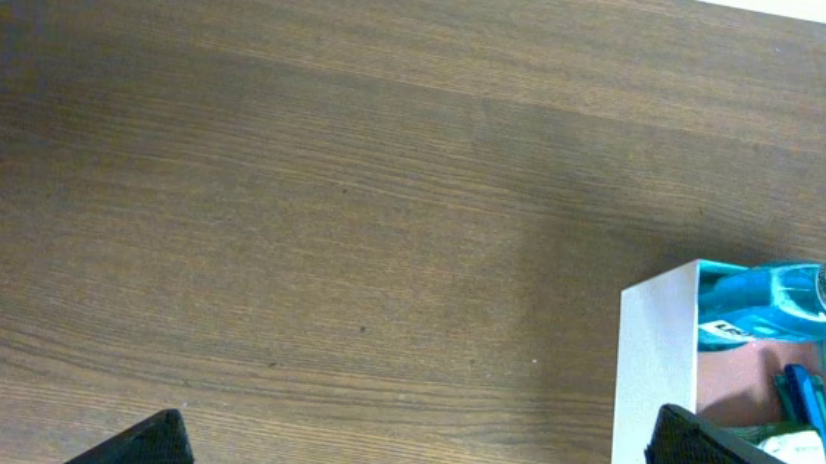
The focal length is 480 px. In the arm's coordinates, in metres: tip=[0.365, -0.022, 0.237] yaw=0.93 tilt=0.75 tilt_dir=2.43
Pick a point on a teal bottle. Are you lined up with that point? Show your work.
Teal bottle: at (784, 301)
Where the gripper would land if it went straight down: (395, 415)
Error right in the image ≈ 0.186 m
Error up in the image ≈ 0.058 m
Image right, in the arm's axes = (cos(yaw), sin(yaw)) = (cos(0.93), sin(0.93)) = (0.598, 0.802)
Image up, in the arm's axes = (-sin(yaw), cos(yaw)) = (-0.802, 0.598)
Move = error right × image right + error up × image up = 0.186 × (0.598, 0.802) + 0.058 × (-0.802, 0.598) = (0.065, 0.184) m
New position = tip + move = (0.365, -0.022) + (0.065, 0.184) = (0.430, 0.162) m
Length of the move = √(0.065² + 0.184²) = 0.195 m
Lined up (within 0.02 m)? 0.195 ≥ 0.02, so no
